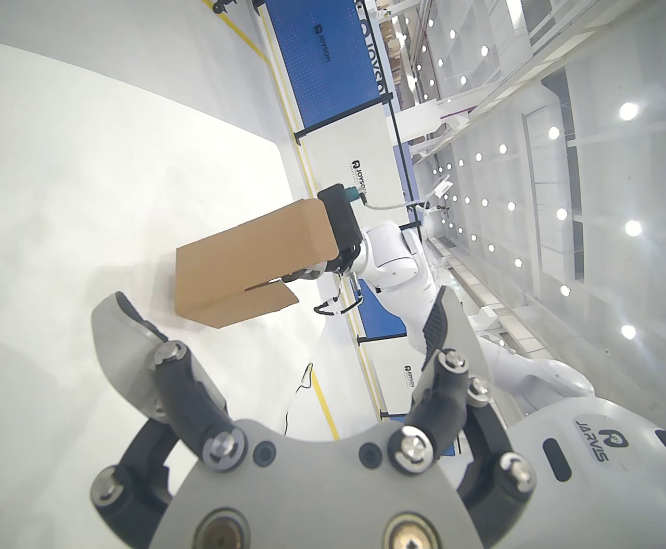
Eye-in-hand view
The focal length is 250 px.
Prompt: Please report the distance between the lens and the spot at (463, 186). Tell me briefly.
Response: 6.29 meters.

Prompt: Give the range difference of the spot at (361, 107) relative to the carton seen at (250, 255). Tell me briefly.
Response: The spot at (361, 107) sits 2.31 meters further back.

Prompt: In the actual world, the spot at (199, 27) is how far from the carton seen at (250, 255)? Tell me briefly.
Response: I get 2.19 meters.

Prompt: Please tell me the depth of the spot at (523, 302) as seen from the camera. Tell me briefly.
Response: 5.54 meters, roughly.

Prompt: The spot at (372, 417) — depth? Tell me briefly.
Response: Roughly 3.42 meters.

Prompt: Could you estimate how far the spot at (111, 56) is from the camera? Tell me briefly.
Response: It's 0.92 meters away.

